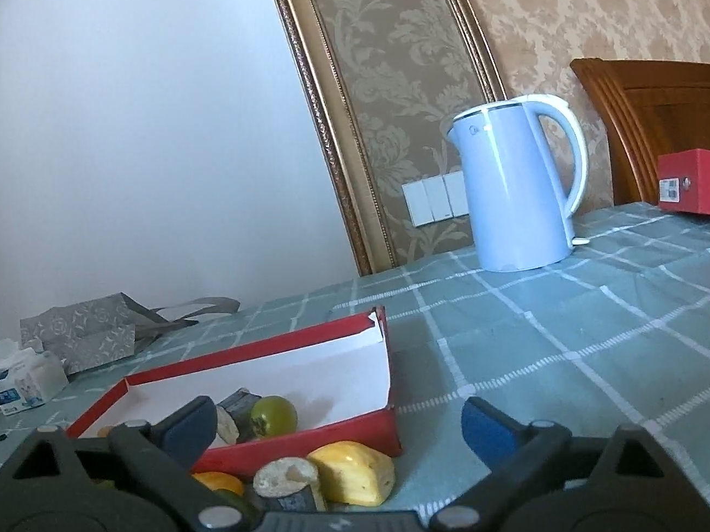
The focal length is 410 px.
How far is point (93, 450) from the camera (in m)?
0.073
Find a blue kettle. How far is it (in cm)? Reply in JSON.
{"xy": [521, 211], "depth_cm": 49.2}
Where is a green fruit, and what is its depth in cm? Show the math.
Location: (273, 414)
Endpoints: (251, 420), (296, 411)
Size in the image = √((296 − 251)² + (420 − 411)²) = 46 px
Actual size ≈ 3.2 cm
Depth = focal length × actual size / size in the image = 410 × 3.2 / 46 = 28.5 cm
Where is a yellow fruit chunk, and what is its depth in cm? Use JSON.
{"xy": [355, 474], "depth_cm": 19.1}
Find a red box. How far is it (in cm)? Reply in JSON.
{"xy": [337, 363], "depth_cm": 38.3}
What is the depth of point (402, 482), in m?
0.207
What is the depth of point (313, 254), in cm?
91.1
